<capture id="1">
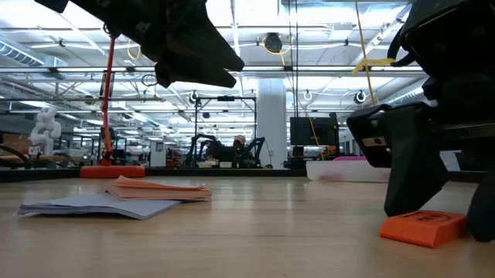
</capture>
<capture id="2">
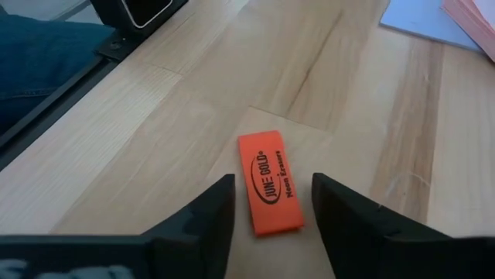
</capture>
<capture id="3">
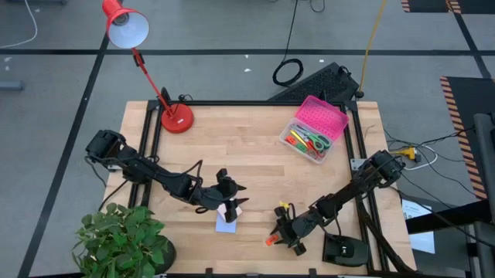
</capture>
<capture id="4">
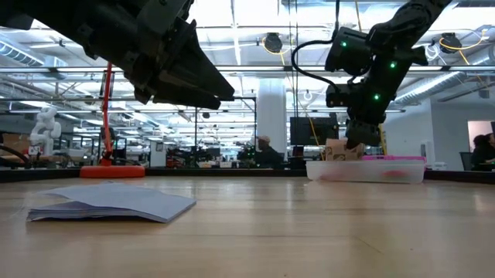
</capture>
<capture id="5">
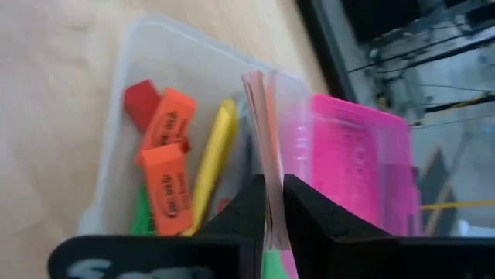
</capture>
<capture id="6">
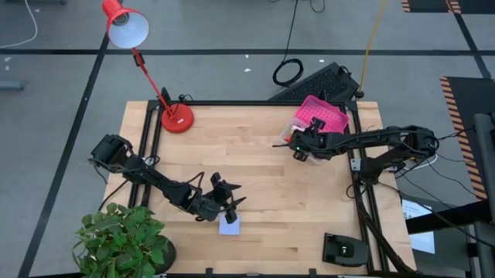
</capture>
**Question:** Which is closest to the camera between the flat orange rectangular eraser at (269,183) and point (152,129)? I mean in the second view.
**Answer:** The flat orange rectangular eraser at (269,183).

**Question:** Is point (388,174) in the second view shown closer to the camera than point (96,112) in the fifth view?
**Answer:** Yes.

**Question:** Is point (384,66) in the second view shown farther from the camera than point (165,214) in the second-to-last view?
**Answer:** Yes.

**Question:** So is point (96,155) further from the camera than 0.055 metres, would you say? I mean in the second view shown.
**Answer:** Yes.

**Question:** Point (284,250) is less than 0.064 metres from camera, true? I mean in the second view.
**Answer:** No.

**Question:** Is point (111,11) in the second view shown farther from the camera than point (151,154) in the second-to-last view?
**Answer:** Yes.

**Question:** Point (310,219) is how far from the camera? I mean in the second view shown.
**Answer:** 0.104 metres.

